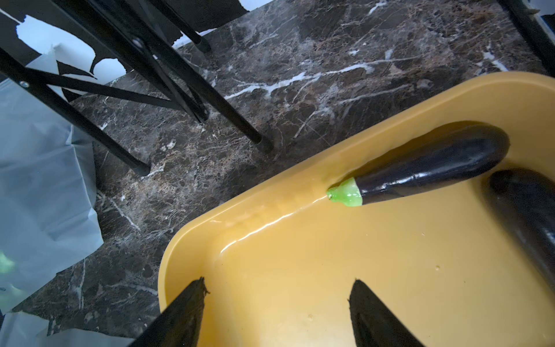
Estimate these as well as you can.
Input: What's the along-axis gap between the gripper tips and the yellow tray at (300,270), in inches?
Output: 3.5in ahead.
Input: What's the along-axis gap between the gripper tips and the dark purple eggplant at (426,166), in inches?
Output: 4.0in ahead.
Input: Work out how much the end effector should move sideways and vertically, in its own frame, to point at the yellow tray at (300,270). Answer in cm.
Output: It's 2.8cm right and 9.6cm down in the gripper's frame.
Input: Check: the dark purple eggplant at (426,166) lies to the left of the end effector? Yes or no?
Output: No
